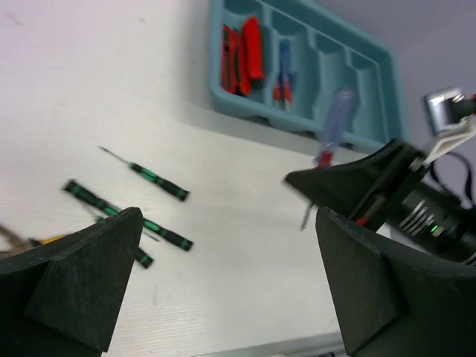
- the screwdriver @ (166, 185) horizontal side vs hand: Left.
- viewer distance to the screwdriver @ (166, 185): 44 centimeters.
